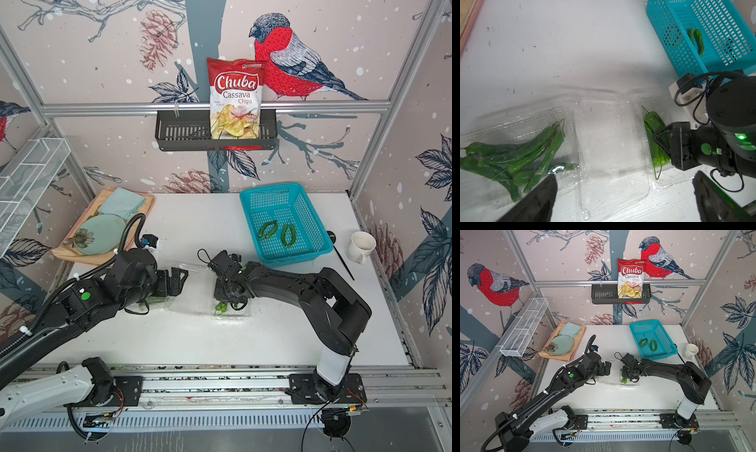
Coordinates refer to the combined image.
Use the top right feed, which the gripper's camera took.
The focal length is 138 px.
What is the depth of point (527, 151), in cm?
23.3
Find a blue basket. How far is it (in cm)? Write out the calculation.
Pixel: (667, 44)
Edges: (664, 48), (736, 8)
Apparent size = sqrt((736 - 664)^2 + (48 - 8)^2) = 82 px
Real size ≈ 25.1 cm
Distance = focal length * real size / apparent size = 138 * 25.1 / 82 = 42.2 cm
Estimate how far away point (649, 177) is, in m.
0.305
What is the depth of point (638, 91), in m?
0.363
